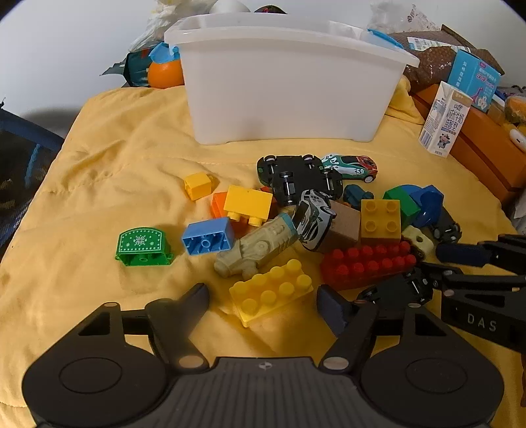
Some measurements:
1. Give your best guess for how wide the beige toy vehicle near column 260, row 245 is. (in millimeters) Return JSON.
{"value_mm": 23}
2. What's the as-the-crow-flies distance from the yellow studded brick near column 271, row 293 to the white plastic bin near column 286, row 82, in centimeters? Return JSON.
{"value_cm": 20}
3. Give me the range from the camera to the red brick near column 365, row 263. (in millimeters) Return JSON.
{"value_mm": 152}
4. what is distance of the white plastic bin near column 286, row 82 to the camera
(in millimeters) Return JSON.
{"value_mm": 208}
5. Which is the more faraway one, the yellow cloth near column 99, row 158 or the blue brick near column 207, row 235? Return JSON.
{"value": "yellow cloth"}
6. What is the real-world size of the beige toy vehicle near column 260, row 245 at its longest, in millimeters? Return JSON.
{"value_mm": 59}
